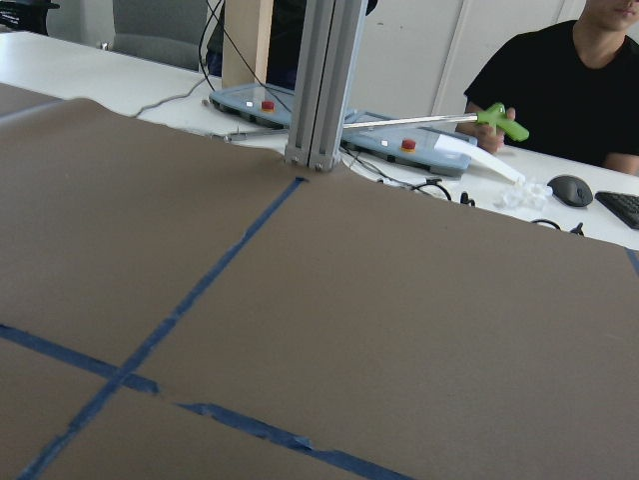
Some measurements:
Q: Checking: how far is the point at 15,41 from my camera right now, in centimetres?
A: Close to 131.9cm.
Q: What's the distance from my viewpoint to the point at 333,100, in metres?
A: It's roughly 0.541m from the lens.
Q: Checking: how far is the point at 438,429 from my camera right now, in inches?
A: 11.5in from the camera.
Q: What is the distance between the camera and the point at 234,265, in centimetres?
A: 40.4cm.
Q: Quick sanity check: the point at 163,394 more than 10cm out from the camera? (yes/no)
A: Yes
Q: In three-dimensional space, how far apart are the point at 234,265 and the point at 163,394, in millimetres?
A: 143mm
